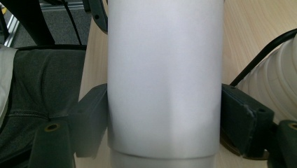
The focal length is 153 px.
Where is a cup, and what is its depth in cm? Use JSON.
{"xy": [164, 76], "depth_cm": 6.7}
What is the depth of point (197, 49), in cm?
6.8
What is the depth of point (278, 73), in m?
0.117
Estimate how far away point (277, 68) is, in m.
0.119
